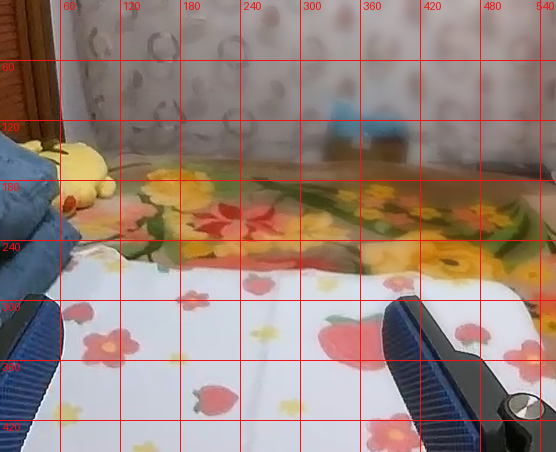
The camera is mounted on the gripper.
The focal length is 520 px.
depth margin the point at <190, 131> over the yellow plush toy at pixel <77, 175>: 0.97 m
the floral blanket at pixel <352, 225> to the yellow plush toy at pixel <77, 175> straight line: 0.59 m
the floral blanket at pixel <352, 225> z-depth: 1.08 m
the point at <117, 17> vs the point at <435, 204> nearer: the point at <435, 204>
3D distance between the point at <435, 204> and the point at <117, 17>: 1.42 m
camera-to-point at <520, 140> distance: 1.83 m
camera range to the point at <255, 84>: 1.91 m
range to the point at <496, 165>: 1.83 m
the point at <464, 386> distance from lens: 0.09 m
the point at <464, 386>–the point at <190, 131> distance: 1.99 m
